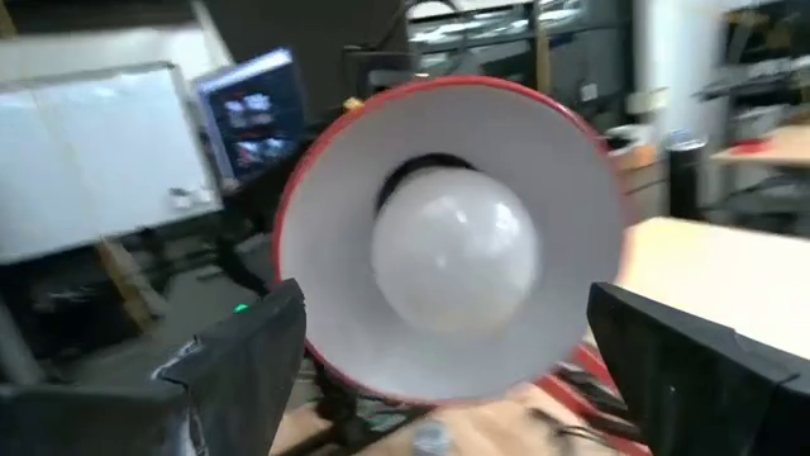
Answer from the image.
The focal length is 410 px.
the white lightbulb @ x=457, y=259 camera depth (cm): 14.6
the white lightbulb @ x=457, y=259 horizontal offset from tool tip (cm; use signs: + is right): 0.5
